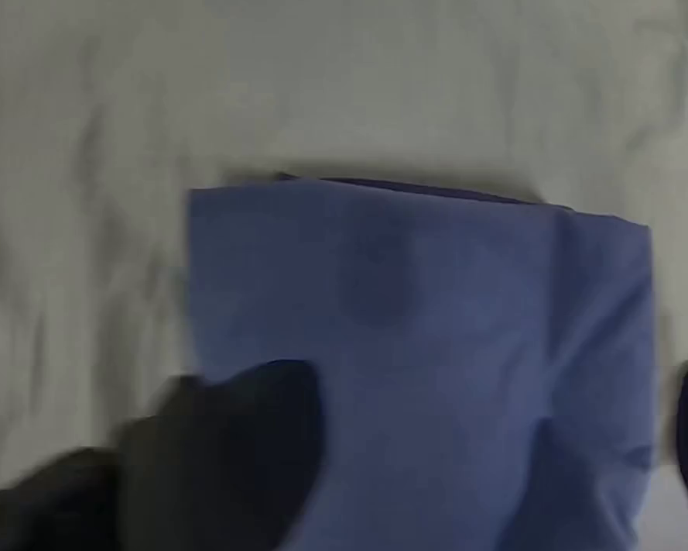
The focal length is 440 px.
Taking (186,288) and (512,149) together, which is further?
(512,149)

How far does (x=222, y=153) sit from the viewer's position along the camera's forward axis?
0.204 meters

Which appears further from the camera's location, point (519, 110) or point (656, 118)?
point (656, 118)

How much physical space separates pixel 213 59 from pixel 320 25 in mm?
62

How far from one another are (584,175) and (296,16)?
0.685 ft

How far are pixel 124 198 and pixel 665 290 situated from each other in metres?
0.348

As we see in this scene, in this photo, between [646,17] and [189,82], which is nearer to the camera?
[189,82]

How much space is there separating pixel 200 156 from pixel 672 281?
325mm

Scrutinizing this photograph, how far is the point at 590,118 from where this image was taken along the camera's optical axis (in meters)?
0.259

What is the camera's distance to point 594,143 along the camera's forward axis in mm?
258

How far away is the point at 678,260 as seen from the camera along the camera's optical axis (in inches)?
10.69

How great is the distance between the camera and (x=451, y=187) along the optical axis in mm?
230

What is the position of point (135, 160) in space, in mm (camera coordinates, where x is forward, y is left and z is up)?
(194, 101, 46)

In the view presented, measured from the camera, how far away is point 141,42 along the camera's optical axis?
7.72 inches

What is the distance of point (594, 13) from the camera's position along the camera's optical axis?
270 millimetres

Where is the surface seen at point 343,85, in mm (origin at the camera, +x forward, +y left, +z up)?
(219, 4, 98)

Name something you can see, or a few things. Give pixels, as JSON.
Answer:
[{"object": "blue short-sleeved shirt", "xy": [425, 343]}]

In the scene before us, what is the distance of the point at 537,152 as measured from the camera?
0.246 m
